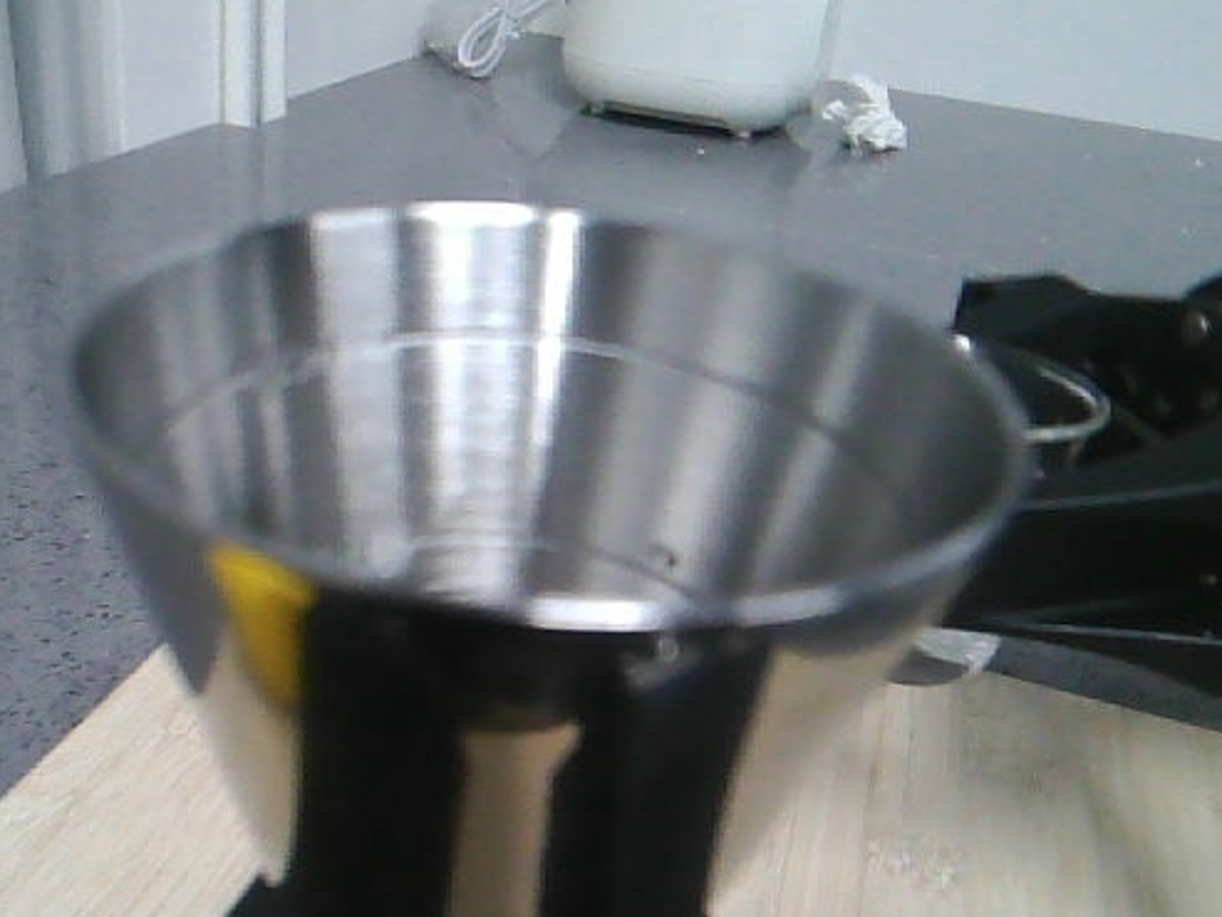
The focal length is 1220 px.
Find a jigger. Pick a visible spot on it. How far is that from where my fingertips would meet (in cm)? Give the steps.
Where the fingertips would meet: at (463, 872), depth ≈ 11.6 cm
Jigger: at (534, 519), depth ≈ 12.2 cm
Forward = object depth − fingertip depth = 12.2 − 11.6 = 0.6 cm
Right of the fingertips ≈ 0.7 cm
Down from the fingertips ≈ -3.4 cm
Total distance = √(forward² + right² + down²) = √(0.6² + 0.7² + (-3.4)²) = 3.5 cm
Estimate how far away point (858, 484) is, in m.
0.101
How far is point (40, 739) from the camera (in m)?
0.304
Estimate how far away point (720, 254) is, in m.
0.108
